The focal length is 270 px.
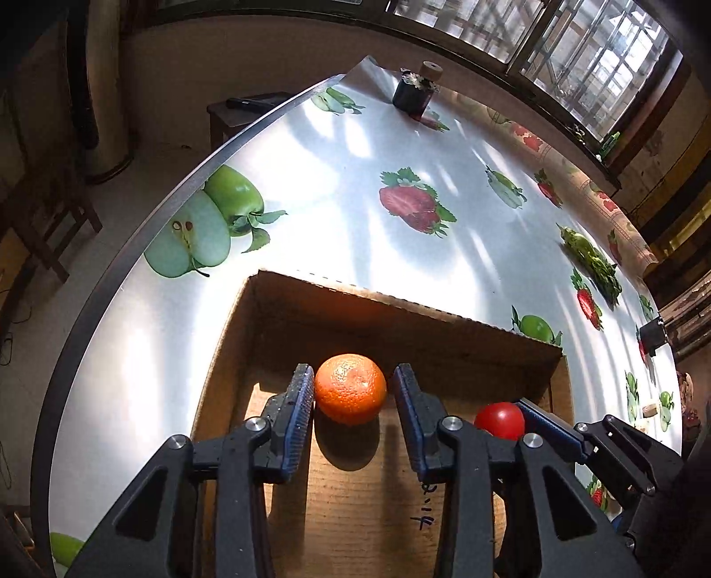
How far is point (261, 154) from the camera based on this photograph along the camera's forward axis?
178 mm

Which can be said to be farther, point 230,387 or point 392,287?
point 392,287

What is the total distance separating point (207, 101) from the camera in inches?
36.19

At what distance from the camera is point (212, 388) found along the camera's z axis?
0.298ft

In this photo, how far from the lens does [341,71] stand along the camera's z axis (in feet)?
2.585

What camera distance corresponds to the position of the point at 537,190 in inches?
14.34

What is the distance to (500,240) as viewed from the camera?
0.242 m

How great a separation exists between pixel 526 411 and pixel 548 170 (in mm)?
507

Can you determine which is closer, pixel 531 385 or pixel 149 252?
pixel 149 252

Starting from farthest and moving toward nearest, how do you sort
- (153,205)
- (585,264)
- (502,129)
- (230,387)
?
(153,205) > (502,129) > (585,264) > (230,387)

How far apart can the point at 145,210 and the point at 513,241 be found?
1.397 metres

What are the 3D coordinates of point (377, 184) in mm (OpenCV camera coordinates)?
(20, -101, 225)

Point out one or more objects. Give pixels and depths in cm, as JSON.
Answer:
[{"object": "orange", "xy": [349, 389], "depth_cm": 10.9}, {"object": "cardboard box", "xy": [401, 307], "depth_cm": 12.4}]

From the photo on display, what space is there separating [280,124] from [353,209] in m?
0.108

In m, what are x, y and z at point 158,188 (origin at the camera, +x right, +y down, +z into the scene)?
(-0.987, -0.560, 1.029)

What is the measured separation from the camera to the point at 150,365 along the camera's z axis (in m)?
0.101

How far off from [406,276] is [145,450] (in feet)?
0.611

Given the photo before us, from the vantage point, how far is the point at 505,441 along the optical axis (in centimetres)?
6.7
